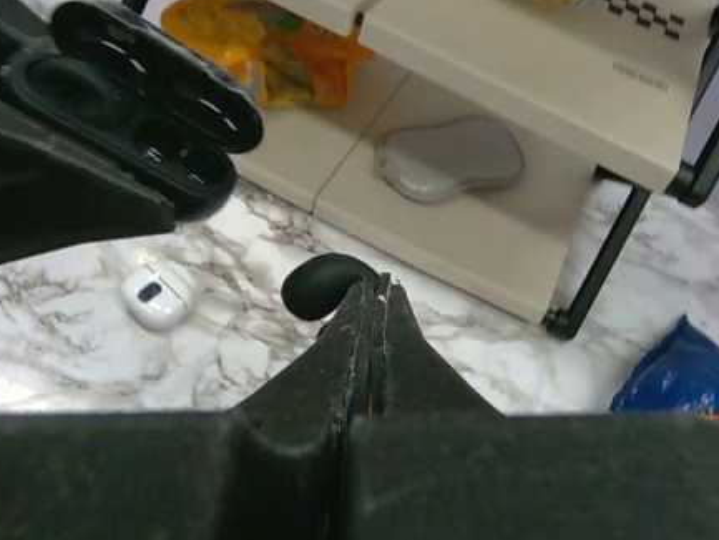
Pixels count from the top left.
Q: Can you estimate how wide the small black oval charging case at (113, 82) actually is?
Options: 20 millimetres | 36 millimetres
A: 36 millimetres
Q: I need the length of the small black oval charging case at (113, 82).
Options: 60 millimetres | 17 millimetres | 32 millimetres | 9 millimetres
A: 60 millimetres
